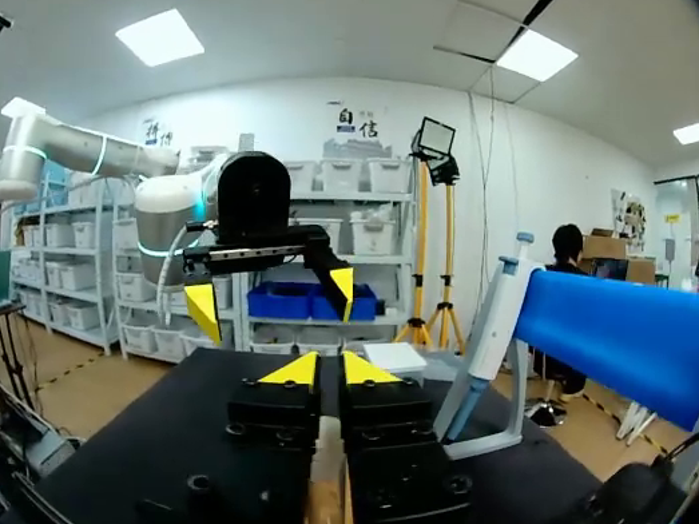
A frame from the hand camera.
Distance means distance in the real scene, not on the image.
Distance (the spot at (201, 55), the spot at (524, 56)) - 2.72 m
the spot at (201, 55) camera distance - 1.65 m
the spot at (540, 108) depth value - 2.34 m
further back: the spot at (269, 149) or the spot at (273, 302) - The spot at (269, 149)
nearer the camera, the spot at (277, 75) or the spot at (524, 56) - The spot at (524, 56)
direct distance the spot at (277, 75)–the spot at (269, 149) - 0.77 m
sensor-to-spot at (445, 135) distance - 1.65 m
Distance (the spot at (445, 135), the spot at (273, 302)) - 1.58 m
